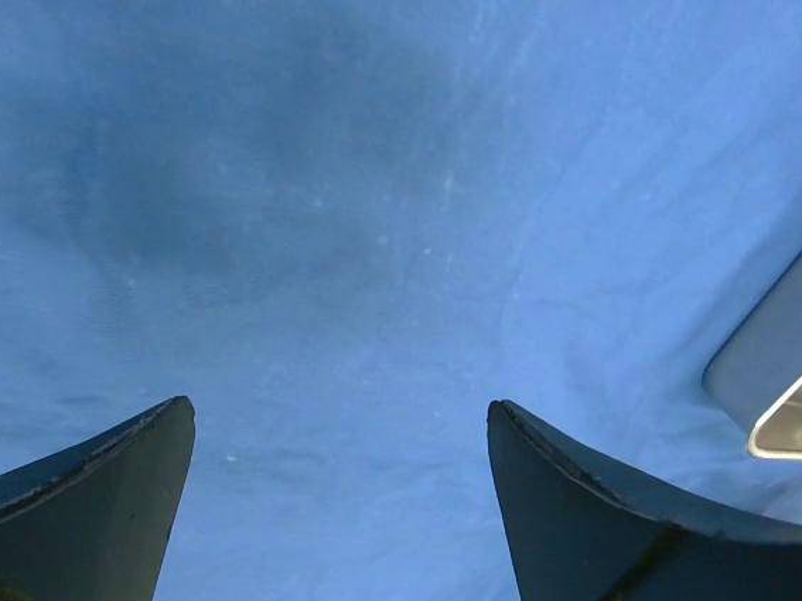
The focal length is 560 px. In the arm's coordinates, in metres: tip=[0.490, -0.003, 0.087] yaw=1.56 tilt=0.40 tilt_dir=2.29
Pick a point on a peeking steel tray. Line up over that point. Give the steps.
Peeking steel tray: pixel (761, 375)
Spot straight below the gripper: (292, 289)
Gap right in the image ≈ 0.225 m
Gap up in the image ≈ -0.071 m
Image right, in the arm's axes = (cos(yaw), sin(yaw)) = (cos(1.56), sin(1.56)) = (0.011, 1.000)
Image up, in the arm's axes = (-sin(yaw), cos(yaw)) = (-1.000, 0.011)
Move = gap right * image right + gap up * image up = 0.225 * (0.011, 1.000) + (-0.071) * (-1.000, 0.011) = (0.073, 0.224) m
Target = tip + move = (0.490, -0.003) + (0.073, 0.224) = (0.563, 0.221) m
Length of the move = sqrt(0.073^2 + 0.224^2) = 0.236 m
Lined up to begin with (within 0.02 m)? 0.236 >= 0.02, so no
